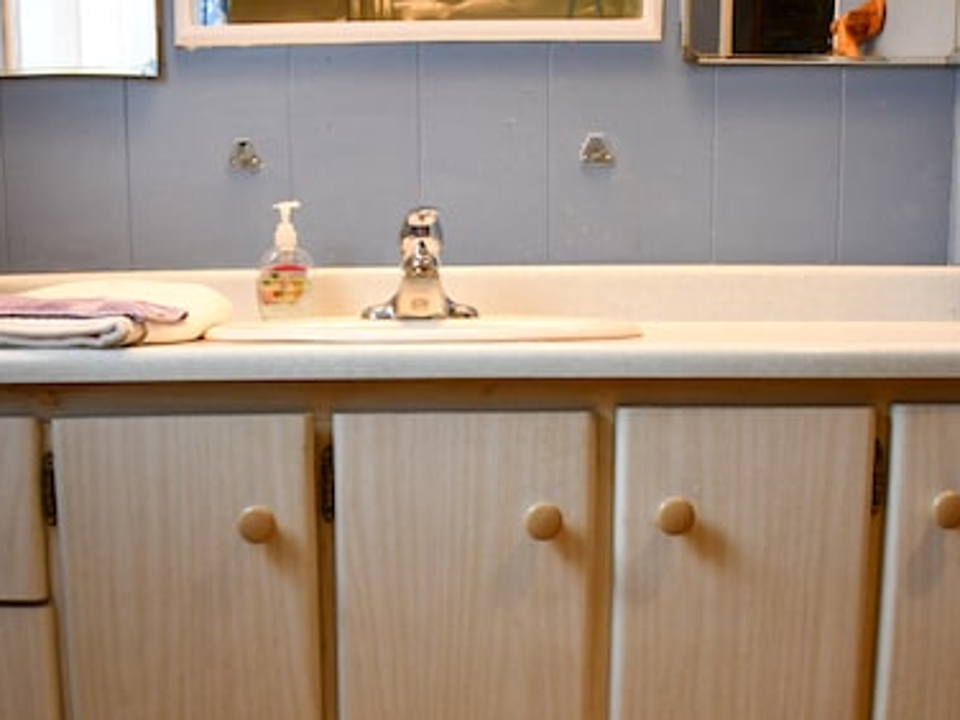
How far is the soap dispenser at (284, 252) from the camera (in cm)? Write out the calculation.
Opposite edges: (284, 200), (283, 318)
Actual size: about 14.8 cm
Size in the image = sqrt((284 - 283)^2 + (318 - 200)^2) = 118 px
Focal length: about 1170 px
Depth = focal length * actual size / size in the image = 1170 * 14.8 / 118 = 146.7 cm
